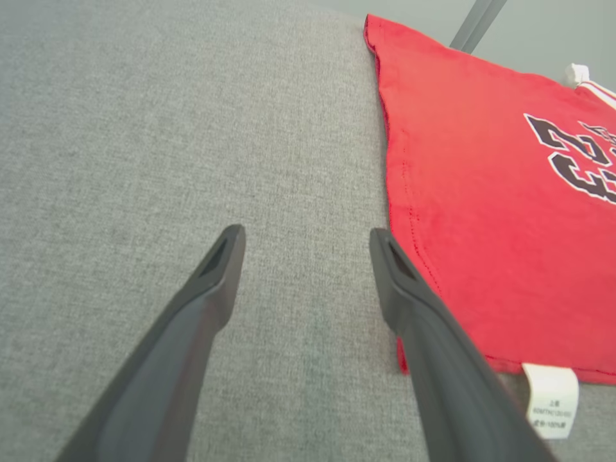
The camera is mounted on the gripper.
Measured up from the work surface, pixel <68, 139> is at 0.0 cm.
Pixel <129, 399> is 6.1 cm above the work surface.
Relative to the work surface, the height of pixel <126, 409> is 6.1 cm.
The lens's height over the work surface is 13.0 cm.
